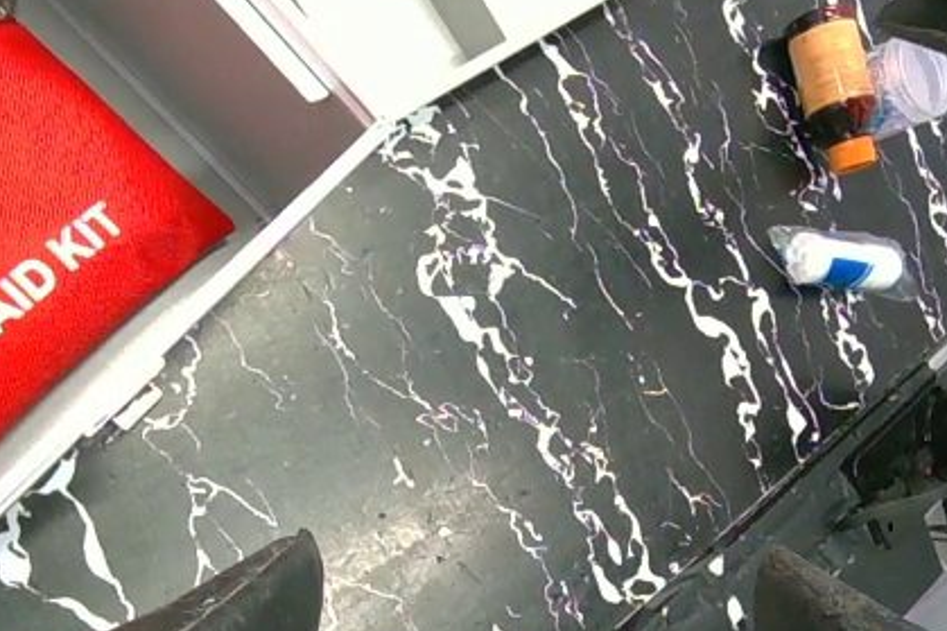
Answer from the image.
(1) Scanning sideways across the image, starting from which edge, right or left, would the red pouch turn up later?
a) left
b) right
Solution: b
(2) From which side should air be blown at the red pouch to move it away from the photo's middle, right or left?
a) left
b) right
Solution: b
